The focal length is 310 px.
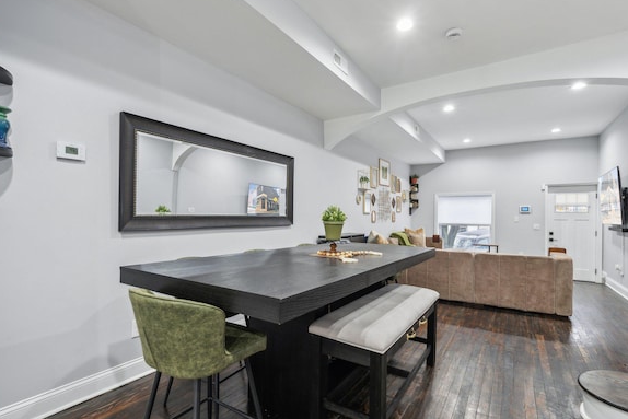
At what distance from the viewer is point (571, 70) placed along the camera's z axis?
9.71 feet

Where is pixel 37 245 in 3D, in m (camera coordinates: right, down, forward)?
(-1.59, 0.21, 1.79)

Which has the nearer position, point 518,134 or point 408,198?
point 518,134

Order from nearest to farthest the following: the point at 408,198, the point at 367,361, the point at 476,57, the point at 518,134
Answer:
the point at 367,361, the point at 476,57, the point at 518,134, the point at 408,198

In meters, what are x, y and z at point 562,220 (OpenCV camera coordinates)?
(5.25, 0.24, 6.44)

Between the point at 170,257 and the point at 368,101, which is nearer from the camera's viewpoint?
the point at 170,257

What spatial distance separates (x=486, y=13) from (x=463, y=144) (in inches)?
202

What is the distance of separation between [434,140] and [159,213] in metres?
6.05

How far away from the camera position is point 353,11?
255cm

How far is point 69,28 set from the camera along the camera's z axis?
1958 mm

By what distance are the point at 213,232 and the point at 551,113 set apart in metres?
5.49

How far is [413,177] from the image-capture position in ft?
27.1

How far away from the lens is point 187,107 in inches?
103

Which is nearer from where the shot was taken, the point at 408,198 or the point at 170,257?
the point at 170,257

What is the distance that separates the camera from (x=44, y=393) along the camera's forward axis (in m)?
1.78

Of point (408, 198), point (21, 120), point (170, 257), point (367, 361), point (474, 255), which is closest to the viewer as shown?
point (367, 361)

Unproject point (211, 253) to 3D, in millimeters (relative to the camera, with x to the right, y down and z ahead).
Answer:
(-933, 403, 2815)

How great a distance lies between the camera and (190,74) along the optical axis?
2.65 meters

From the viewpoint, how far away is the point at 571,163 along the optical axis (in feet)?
21.2

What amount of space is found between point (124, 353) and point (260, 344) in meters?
1.37

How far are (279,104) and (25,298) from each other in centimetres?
287

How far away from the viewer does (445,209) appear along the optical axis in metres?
7.95

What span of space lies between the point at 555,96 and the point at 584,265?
375cm
